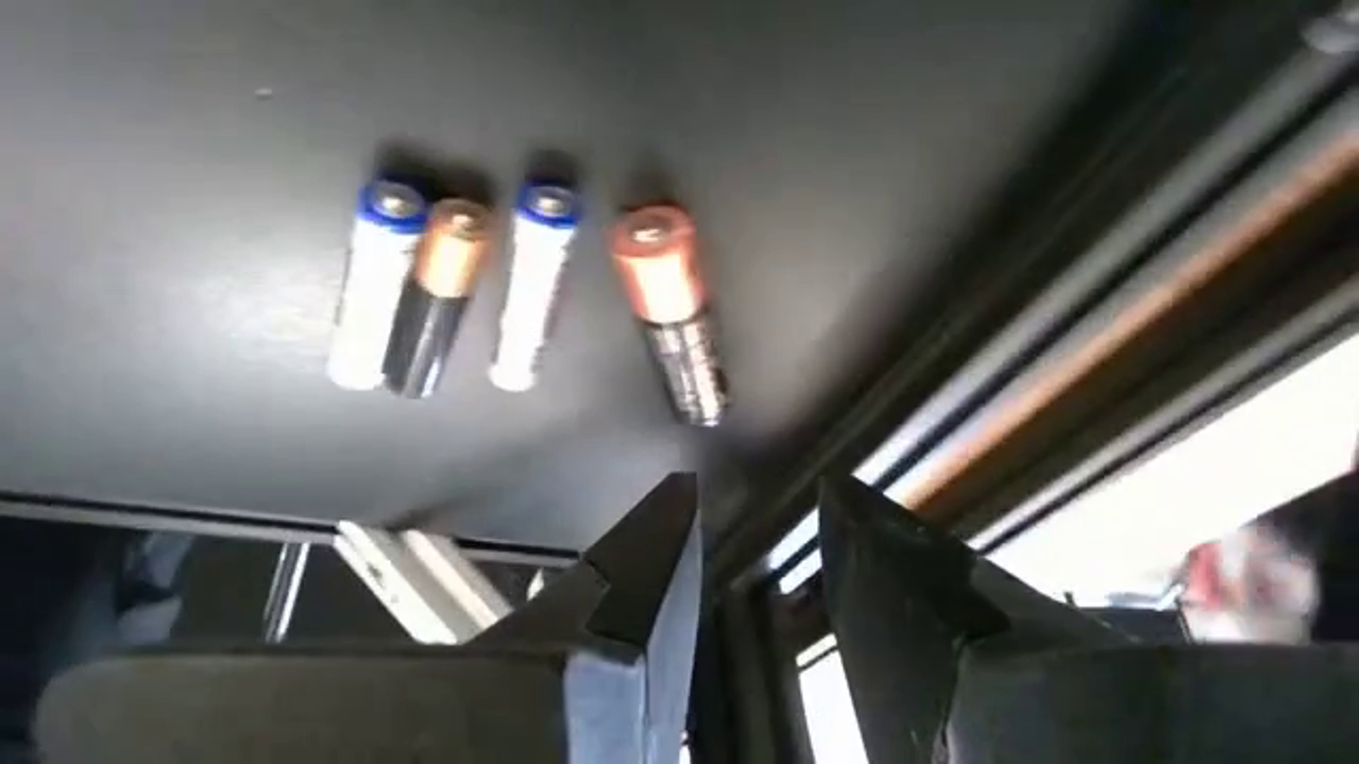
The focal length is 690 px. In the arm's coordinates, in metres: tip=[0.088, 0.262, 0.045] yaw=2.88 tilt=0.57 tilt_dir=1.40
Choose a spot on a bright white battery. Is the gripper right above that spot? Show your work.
Bright white battery: pixel (389, 219)
Where the gripper would land: (725, 295)
Error right in the image ≈ -0.052 m
Error up in the image ≈ 0.033 m
Image right, in the arm's axes = (cos(yaw), sin(yaw)) = (cos(2.88), sin(2.88)) = (-0.966, 0.259)
Image up, in the arm's axes = (-sin(yaw), cos(yaw)) = (-0.259, -0.966)
Move = error right × image right + error up × image up = -0.052 × (-0.966, 0.259) + 0.033 × (-0.259, -0.966) = (0.042, -0.045) m
Target = tip + move = (0.088, 0.262) + (0.042, -0.045) = (0.130, 0.217) m
Distance to move = √(0.042² + (-0.045)²) = 0.062 m
Lined up (within 0.02 m)? 0.062 ≥ 0.02, so no
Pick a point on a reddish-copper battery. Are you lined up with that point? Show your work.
Reddish-copper battery: pixel (652, 232)
Where the gripper would land: (725, 295)
Error right in the image ≈ -0.014 m
Error up in the image ≈ 0.020 m
Image right, in the arm's axes = (cos(yaw), sin(yaw)) = (cos(2.88), sin(2.88)) = (-0.966, 0.259)
Image up, in the arm's axes = (-sin(yaw), cos(yaw)) = (-0.259, -0.966)
Move = error right × image right + error up × image up = -0.014 × (-0.966, 0.259) + 0.020 × (-0.259, -0.966) = (0.008, -0.023) m
Target = tip + move = (0.088, 0.262) + (0.008, -0.023) = (0.096, 0.239) m
Distance to move = √(0.008² + (-0.023)²) = 0.024 m
Lined up (within 0.02 m)? 0.024 ≥ 0.02, so no
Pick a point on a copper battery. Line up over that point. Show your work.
Copper battery: pixel (451, 251)
Where the gripper would land: (725, 295)
Error right in the image ≈ -0.045 m
Error up in the image ≈ 0.026 m
Image right, in the arm's axes = (cos(yaw), sin(yaw)) = (cos(2.88), sin(2.88)) = (-0.966, 0.259)
Image up, in the arm's axes = (-sin(yaw), cos(yaw)) = (-0.259, -0.966)
Move = error right × image right + error up × image up = -0.045 × (-0.966, 0.259) + 0.026 × (-0.259, -0.966) = (0.037, -0.037) m
Target = tip + move = (0.088, 0.262) + (0.037, -0.037) = (0.125, 0.225) m
Distance to move = √(0.037² + (-0.037)²) = 0.052 m
Lined up before the move (within 0.02 m)? 0.052 ≥ 0.02, so no
